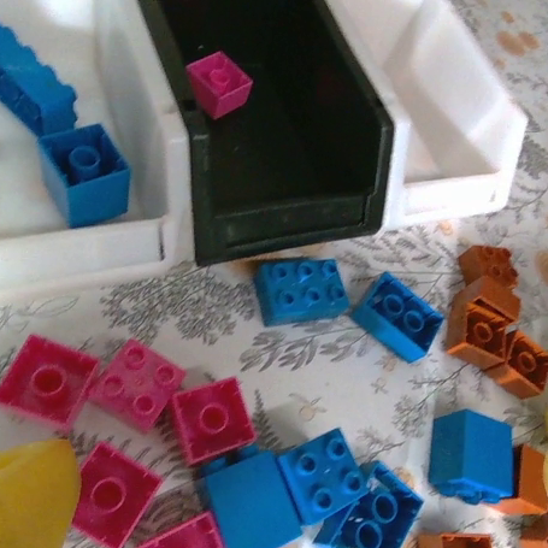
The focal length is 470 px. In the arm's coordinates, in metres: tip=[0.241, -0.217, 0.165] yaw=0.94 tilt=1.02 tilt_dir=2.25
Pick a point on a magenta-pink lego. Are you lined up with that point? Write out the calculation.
Magenta-pink lego: pixel (119, 488)
Spot straight below the gripper: (186, 511)
Offset right in the picture ≈ -0.031 m
Offset up in the picture ≈ 0.007 m
Picture right, in the arm's axes = (cos(yaw), sin(yaw)) = (cos(0.94), sin(0.94)) = (0.590, 0.808)
Picture up, in the arm's axes = (-sin(yaw), cos(yaw)) = (-0.808, 0.590)
Move = offset right · picture right + offset up · picture up = -0.031 · (0.590, 0.808) + 0.007 · (-0.808, 0.590) = (-0.024, -0.021) m
Goal = tip + move = (0.241, -0.217) + (-0.024, -0.021) = (0.217, -0.238) m
Length of the move = √((-0.024)² + (-0.021)²) = 0.032 m
Lined up (within 0.02 m)? 0.032 ≥ 0.02, so no
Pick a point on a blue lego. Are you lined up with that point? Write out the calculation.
Blue lego: pixel (4, 64)
Spot straight below the gripper: (186, 511)
Offset right in the picture ≈ -0.125 m
Offset up in the picture ≈ 0.206 m
Picture right, in the arm's axes = (cos(yaw), sin(yaw)) = (cos(0.94), sin(0.94)) = (0.590, 0.808)
Picture up, in the arm's axes = (-sin(yaw), cos(yaw)) = (-0.808, 0.590)
Move = offset right · picture right + offset up · picture up = -0.125 · (0.590, 0.808) + 0.206 · (-0.808, 0.590) = (-0.240, 0.021) m
Goal = tip + move = (0.241, -0.217) + (-0.240, 0.021) = (0.001, -0.196) m
Length of the move = √((-0.240)² + 0.021²) = 0.241 m
Lined up (within 0.02 m)? 0.241 ≥ 0.02, so no
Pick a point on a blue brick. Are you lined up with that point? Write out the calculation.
Blue brick: pixel (392, 313)
Spot straight below the gripper: (186, 511)
Offset right in the picture ≈ 0.105 m
Offset up in the picture ≈ 0.107 m
Picture right, in the arm's axes = (cos(yaw), sin(yaw)) = (cos(0.94), sin(0.94)) = (0.590, 0.808)
Picture up, in the arm's axes = (-sin(yaw), cos(yaw)) = (-0.808, 0.590)
Move = offset right · picture right + offset up · picture up = 0.105 · (0.590, 0.808) + 0.107 · (-0.808, 0.590) = (-0.025, 0.148) m
Goal = tip + move = (0.241, -0.217) + (-0.025, 0.148) = (0.216, -0.069) m
Length of the move = √((-0.025)² + 0.148²) = 0.150 m
Lined up (within 0.02 m)? 0.150 ≥ 0.02, so no
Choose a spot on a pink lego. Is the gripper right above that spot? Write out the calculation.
Pink lego: pixel (49, 377)
Spot straight below the gripper: (186, 511)
Offset right in the picture ≈ -0.067 m
Offset up in the picture ≈ 0.050 m
Picture right, in the arm's axes = (cos(yaw), sin(yaw)) = (cos(0.94), sin(0.94)) = (0.590, 0.808)
Picture up, in the arm's axes = (-sin(yaw), cos(yaw)) = (-0.808, 0.590)
Move = offset right · picture right + offset up · picture up = -0.067 · (0.590, 0.808) + 0.050 · (-0.808, 0.590) = (-0.080, -0.025) m
Goal = tip + move = (0.241, -0.217) + (-0.080, -0.025) = (0.161, -0.242) m
Length of the move = √((-0.080)² + (-0.025)²) = 0.084 m
Lined up (within 0.02 m)? 0.084 ≥ 0.02, so no
